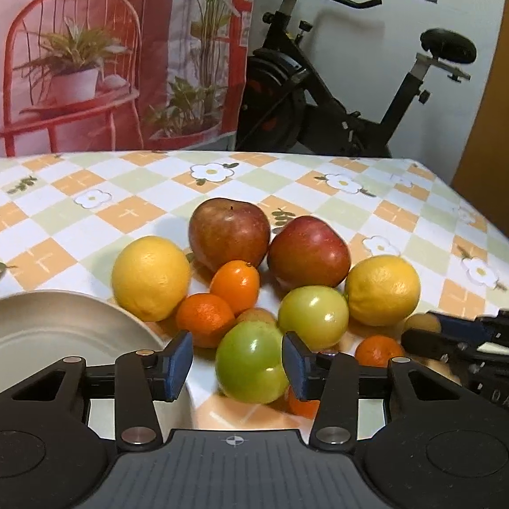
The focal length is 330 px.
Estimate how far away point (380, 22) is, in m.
1.026
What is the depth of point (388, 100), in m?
1.182
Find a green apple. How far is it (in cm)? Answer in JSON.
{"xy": [250, 373], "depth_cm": 17.0}
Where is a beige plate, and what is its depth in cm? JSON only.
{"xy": [12, 337], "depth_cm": 19.1}
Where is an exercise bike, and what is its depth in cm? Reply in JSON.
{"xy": [277, 118], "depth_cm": 129.3}
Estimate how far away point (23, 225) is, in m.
0.300
